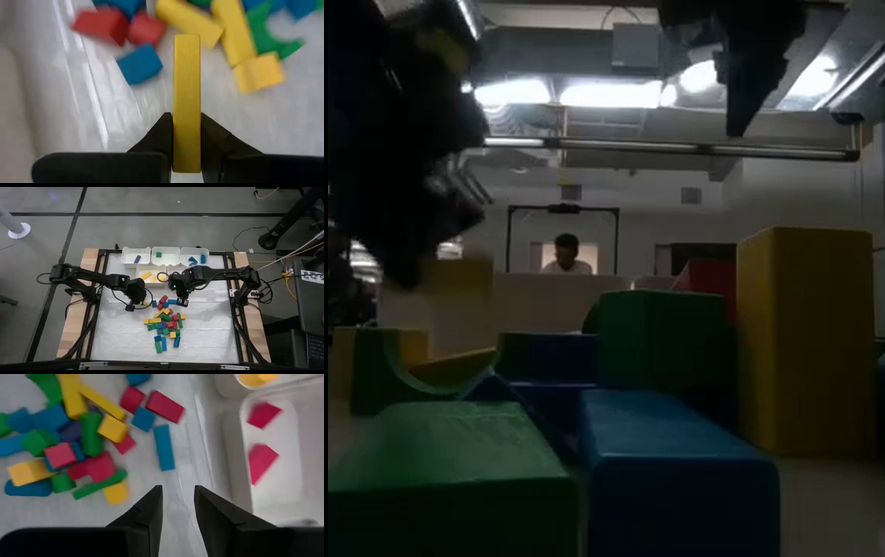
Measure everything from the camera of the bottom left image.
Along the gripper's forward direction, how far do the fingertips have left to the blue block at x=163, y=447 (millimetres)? That'd be 168 millimetres.
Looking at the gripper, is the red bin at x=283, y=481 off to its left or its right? Right.
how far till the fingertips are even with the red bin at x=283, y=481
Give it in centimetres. Around 16.7 centimetres forward.
